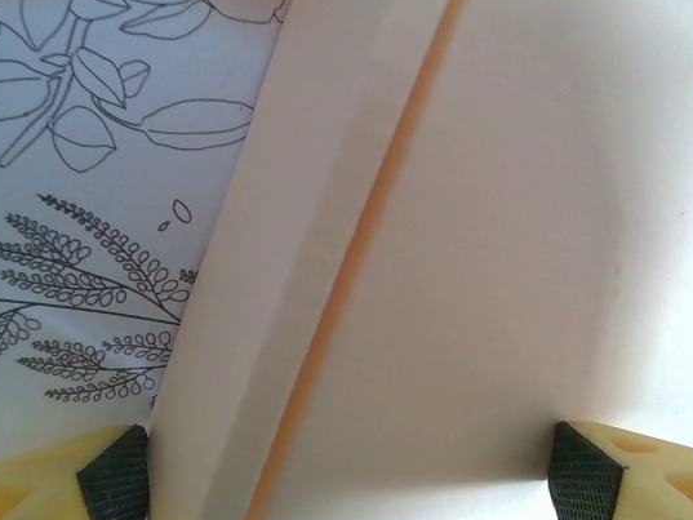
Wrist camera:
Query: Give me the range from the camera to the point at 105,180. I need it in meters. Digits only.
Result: 0.080
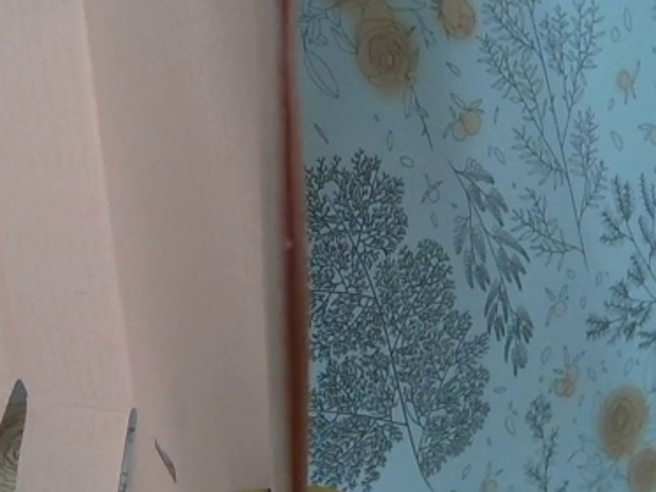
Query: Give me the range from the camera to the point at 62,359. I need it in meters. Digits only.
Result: 0.189
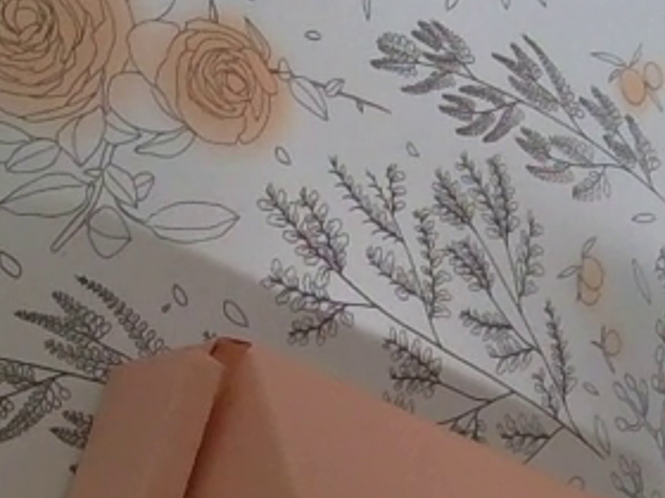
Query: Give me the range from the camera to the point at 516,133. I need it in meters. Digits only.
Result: 0.250
